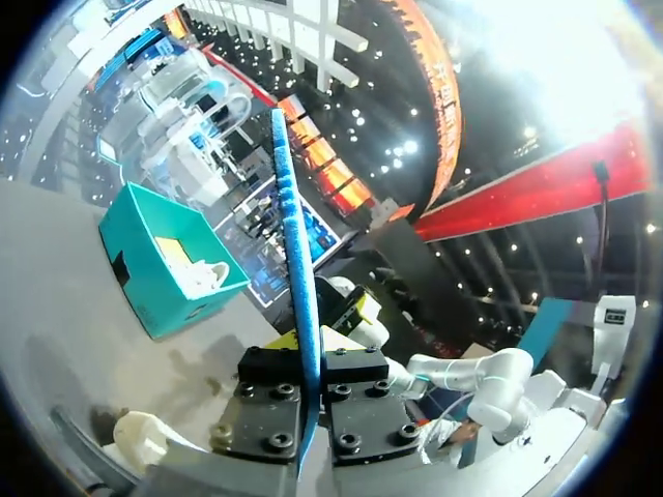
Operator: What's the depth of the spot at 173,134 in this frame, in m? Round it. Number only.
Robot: 3.95
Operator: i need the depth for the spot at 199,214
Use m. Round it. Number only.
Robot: 0.65
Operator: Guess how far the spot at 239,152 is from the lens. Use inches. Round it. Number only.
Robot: 226
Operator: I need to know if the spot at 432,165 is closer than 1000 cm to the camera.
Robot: yes
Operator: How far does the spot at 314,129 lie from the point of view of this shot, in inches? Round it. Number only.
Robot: 240
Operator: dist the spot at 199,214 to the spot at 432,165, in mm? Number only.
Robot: 4877
